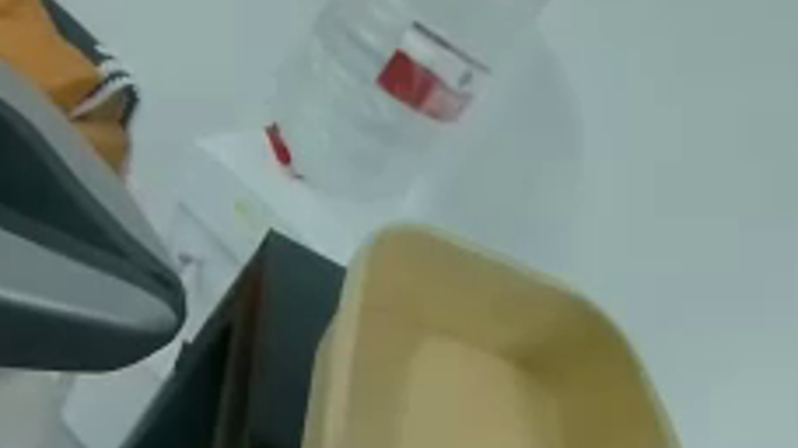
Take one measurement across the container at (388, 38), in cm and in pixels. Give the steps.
Real span ≈ 24.7 cm
Opposite edges: (326, 0), (478, 94)
Apparent span = √((478 − 326)² + (94 − 0)²) = 179 px
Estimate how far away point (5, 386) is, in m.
1.084
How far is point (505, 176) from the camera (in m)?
0.888
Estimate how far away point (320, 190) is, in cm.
80.7
